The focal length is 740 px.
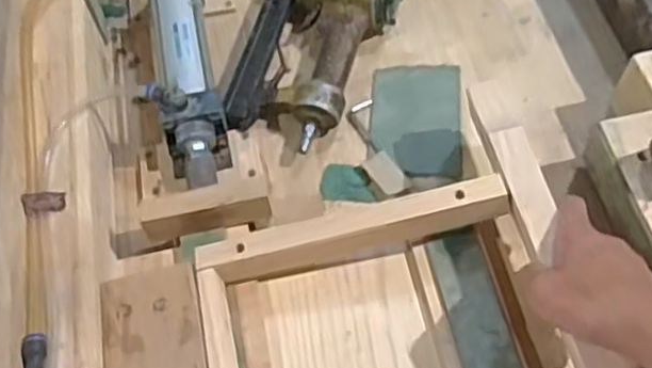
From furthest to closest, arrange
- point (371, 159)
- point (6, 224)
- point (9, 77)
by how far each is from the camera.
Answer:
point (371, 159)
point (9, 77)
point (6, 224)

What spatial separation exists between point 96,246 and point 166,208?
67 mm

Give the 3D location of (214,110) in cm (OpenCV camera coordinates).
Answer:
(-11.0, -7.3, 72.2)

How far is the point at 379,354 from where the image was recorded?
65.5 centimetres

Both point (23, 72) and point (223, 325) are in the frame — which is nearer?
point (223, 325)

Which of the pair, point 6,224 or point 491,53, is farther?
point 491,53

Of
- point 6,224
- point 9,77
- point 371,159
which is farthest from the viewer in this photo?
point 371,159

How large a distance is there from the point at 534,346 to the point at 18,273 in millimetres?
437

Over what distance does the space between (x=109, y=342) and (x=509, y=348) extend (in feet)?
1.074

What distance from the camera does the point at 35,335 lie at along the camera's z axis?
0.587 m

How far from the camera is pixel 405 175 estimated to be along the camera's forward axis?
0.739 meters

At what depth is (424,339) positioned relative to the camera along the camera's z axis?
657mm

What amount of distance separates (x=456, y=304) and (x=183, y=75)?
0.337 meters

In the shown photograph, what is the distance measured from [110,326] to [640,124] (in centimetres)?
49.3

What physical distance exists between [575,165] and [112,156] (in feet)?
1.545

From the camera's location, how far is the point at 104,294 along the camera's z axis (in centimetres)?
62.9

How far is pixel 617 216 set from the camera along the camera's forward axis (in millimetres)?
695

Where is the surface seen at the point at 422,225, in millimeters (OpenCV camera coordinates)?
(88, 37, 697)

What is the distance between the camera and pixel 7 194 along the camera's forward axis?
2.012 feet

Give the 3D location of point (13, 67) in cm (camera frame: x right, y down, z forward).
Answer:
(-29.4, -10.9, 68.1)

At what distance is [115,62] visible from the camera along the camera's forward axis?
82.9cm

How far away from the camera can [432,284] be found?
0.673 meters

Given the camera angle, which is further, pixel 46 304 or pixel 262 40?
pixel 262 40
